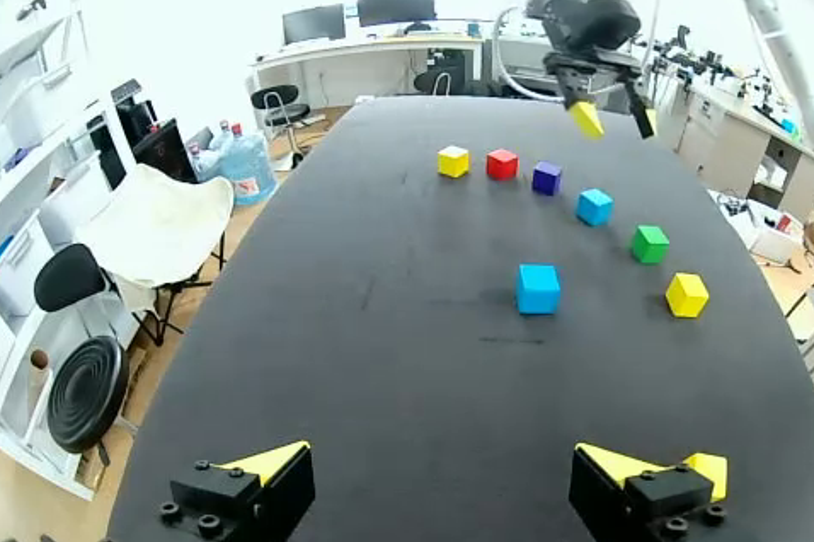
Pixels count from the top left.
Question: In 'from the camera, the yellow cube near (x=687, y=294) is on the ___ of the blue cube near (x=538, y=285)', which option is correct, left or right?
Answer: right

Question: Would the NumPy slice img[:, img.shape[1] // 2:] include the green cube near (x=649, y=241)?
Answer: yes

Question: If the yellow cube near (x=687, y=294) is struck on the side facing toward the blue cube near (x=538, y=285), which way does it get knocked from the camera's view, left or right?
Answer: right

